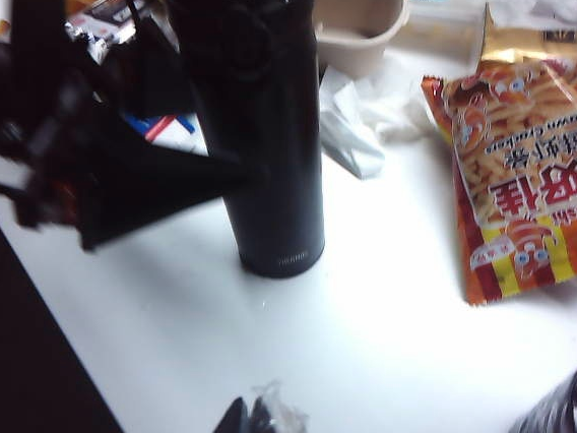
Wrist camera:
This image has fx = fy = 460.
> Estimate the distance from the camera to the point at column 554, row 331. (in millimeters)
289mm
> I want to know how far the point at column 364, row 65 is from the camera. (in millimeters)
419mm
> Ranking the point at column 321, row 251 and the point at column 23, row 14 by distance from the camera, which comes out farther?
the point at column 321, row 251
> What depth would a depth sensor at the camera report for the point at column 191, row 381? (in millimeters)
291mm
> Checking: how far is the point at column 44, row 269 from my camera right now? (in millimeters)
351mm
